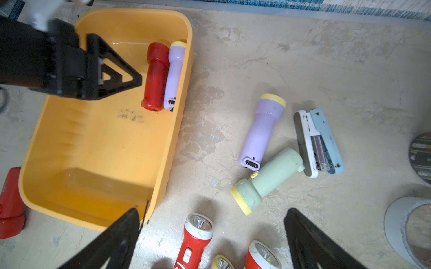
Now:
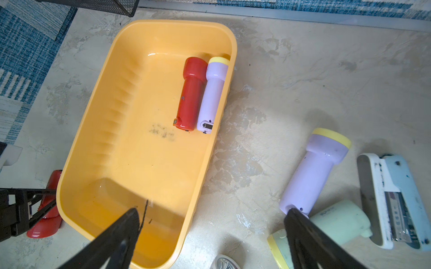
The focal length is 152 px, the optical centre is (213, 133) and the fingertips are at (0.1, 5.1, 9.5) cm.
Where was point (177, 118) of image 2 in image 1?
[144, 99]
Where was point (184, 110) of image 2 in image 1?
[151, 91]
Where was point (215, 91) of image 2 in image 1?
[177, 72]
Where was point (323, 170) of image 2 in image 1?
[268, 126]
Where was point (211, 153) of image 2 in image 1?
[176, 127]
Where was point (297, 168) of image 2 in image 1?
[250, 129]
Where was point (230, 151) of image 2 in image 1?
[196, 125]
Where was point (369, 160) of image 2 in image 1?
[300, 114]
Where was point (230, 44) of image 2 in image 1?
[186, 29]
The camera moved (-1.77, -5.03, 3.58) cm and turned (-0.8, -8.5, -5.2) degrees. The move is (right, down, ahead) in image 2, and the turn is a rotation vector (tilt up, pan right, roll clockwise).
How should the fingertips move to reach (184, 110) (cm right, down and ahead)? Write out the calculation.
Match in image 1: (151, 91)
Lens distortion: small, but non-square pixels can throw off triangulation
Depth by eye ~ 27.4 cm
Right of the camera ~ -5.1 cm
Down from the camera ~ -3.9 cm
Offset = (right, down, depth) - fingertips = (-5.1, -3.9, 27.4) - (0.1, 5.1, 9.5) = (-5.2, -9.0, 17.9) cm
Would the fingertips close on that exact spot? no
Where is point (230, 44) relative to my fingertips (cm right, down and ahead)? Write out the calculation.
Match in image 1: (186, 29)
Lens distortion: small, but non-square pixels can throw off triangulation
Depth by eye ~ 24.0 cm
Right of the camera ~ 2.8 cm
Down from the camera ~ -13.2 cm
Offset = (right, down, depth) - fingertips = (2.8, -13.2, 24.0) - (0.1, 5.1, 9.5) = (2.7, -18.3, 14.5) cm
Would the fingertips close on that exact spot? no
